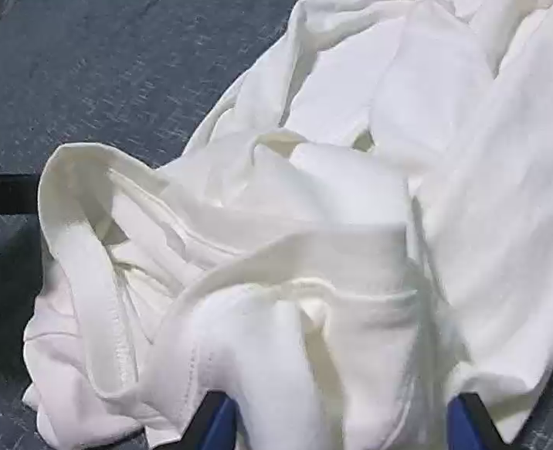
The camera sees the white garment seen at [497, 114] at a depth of 176 mm.
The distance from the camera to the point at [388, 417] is 118 mm.
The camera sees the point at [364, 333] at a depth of 124 mm.
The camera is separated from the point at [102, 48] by 433 mm.
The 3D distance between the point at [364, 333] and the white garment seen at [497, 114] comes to 113 mm.
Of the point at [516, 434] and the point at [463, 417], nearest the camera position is the point at [463, 417].
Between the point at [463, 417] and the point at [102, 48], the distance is 459 mm.
